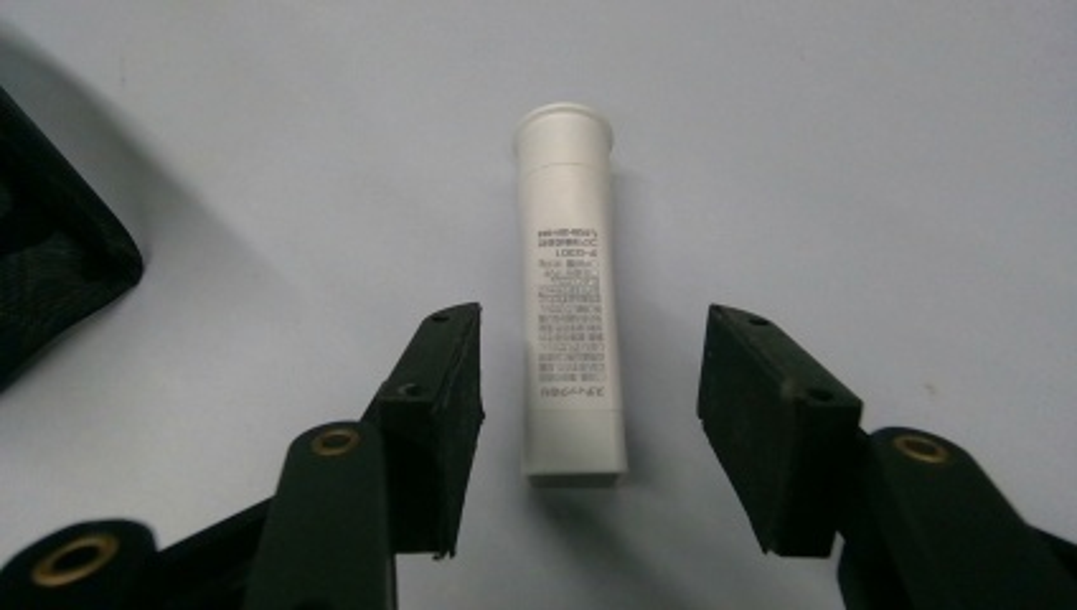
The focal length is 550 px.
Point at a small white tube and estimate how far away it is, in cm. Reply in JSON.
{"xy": [572, 293], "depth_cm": 11.6}
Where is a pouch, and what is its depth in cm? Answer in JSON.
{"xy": [52, 280], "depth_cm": 12.9}
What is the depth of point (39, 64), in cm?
19.1
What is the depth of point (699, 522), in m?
0.115
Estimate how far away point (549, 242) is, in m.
0.122
